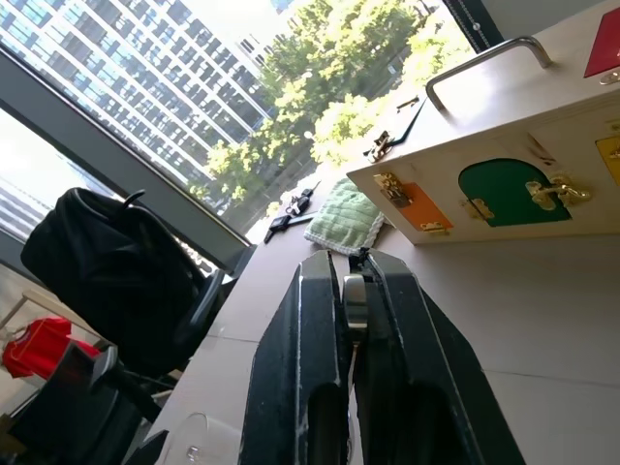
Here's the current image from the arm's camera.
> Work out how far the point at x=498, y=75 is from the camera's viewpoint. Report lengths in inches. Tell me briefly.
The point at x=498, y=75 is at a depth of 12.5 in.
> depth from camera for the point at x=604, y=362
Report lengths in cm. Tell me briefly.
The distance between the lens and the point at x=604, y=362 is 25.9 cm.
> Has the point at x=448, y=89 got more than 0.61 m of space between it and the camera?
nope
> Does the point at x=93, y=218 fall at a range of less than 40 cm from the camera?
nope
